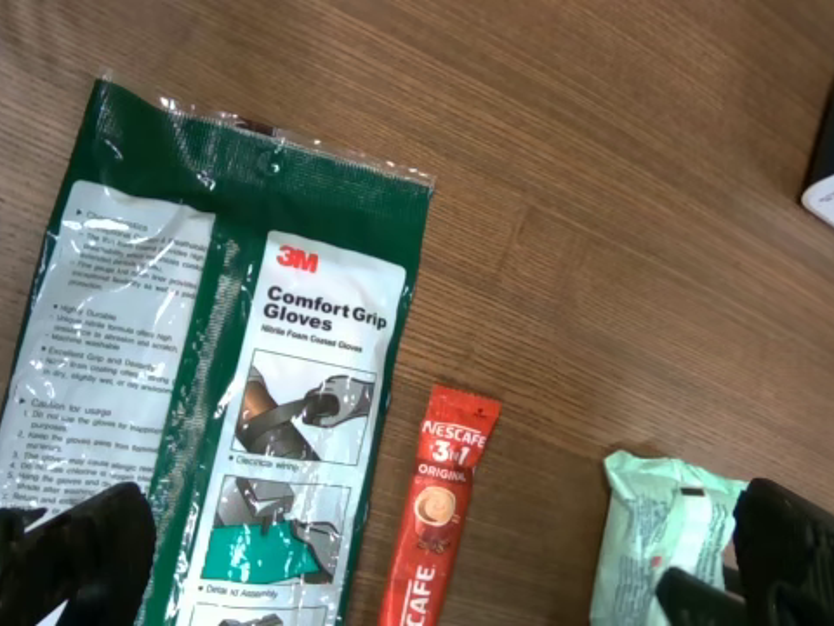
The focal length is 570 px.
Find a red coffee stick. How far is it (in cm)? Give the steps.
Pixel: (464, 414)
Edge pixels: (407, 504), (462, 520)
Size in the image = √((462 − 407)² + (520 − 504)²) = 57 px
Actual size ≈ 2.6 cm
Distance = focal length × actual size ÷ size in the image = 570 × 2.6 ÷ 57 = 26.0 cm
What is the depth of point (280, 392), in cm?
21.6
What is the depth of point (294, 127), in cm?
23.9
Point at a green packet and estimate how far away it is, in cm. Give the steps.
Pixel: (225, 280)
Edge pixels: (23, 325), (381, 419)
Size in the image = √((381 − 23)² + (419 − 325)²) = 370 px
Actual size ≈ 13.2 cm
Distance = focal length × actual size ÷ size in the image = 570 × 13.2 ÷ 370 = 20.3 cm
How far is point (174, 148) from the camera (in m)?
0.218
